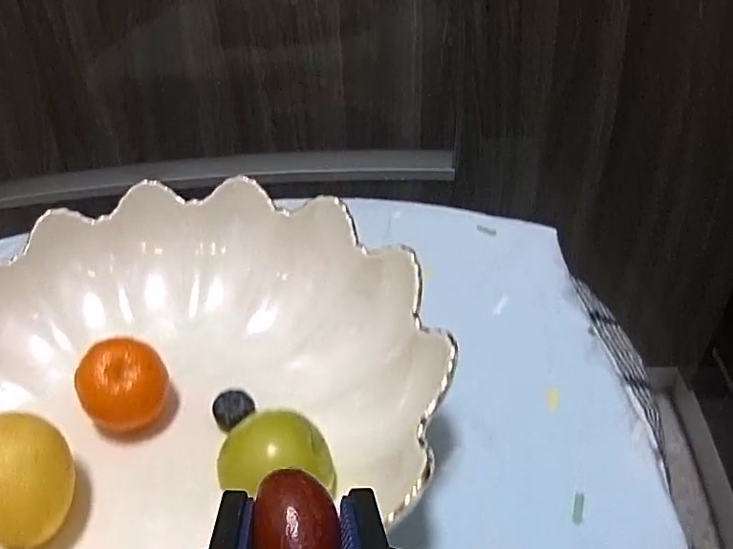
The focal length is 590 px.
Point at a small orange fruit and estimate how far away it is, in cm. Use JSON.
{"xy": [119, 378], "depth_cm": 27.0}
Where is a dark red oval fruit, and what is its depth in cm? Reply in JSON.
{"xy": [294, 512], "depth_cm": 11.2}
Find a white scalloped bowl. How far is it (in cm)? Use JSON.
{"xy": [251, 296], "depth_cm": 32.9}
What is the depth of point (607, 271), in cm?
66.9
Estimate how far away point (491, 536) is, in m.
0.233
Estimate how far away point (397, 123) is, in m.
0.571
